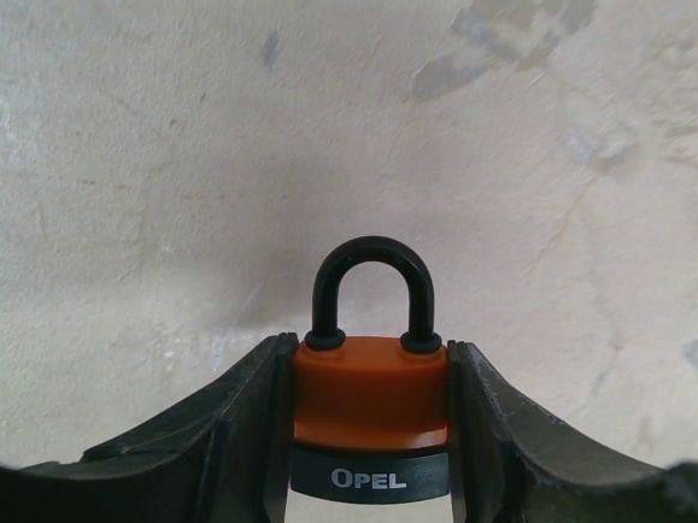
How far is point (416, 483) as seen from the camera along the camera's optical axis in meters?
0.138

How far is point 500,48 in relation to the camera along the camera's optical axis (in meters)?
0.198

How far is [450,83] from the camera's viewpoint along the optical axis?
0.195m

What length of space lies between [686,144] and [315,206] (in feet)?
0.644

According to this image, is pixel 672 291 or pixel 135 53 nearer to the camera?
pixel 135 53

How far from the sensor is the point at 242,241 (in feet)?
0.611

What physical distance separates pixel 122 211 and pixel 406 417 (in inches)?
4.31

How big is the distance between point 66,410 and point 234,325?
2.37 inches

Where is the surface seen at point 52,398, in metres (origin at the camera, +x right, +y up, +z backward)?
(-0.097, -0.045, -0.180)

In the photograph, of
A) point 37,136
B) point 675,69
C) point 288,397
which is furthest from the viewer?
point 675,69

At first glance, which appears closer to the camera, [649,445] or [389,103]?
[389,103]

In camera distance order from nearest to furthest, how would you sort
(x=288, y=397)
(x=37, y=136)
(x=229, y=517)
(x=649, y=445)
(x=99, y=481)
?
(x=99, y=481), (x=229, y=517), (x=288, y=397), (x=37, y=136), (x=649, y=445)

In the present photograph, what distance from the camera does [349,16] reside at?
176 millimetres

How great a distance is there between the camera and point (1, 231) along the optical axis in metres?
0.162

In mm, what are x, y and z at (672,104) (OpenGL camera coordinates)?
(157, 77, -236)

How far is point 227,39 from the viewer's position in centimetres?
16.6

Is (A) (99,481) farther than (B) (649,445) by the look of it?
No

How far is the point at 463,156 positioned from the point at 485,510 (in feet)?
0.489

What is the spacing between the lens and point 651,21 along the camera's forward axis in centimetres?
21.9

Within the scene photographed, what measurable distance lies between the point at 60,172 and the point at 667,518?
173mm

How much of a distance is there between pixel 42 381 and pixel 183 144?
0.090 metres

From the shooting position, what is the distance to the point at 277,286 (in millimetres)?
195

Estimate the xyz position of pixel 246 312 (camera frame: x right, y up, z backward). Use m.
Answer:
(-0.037, -0.019, -0.194)
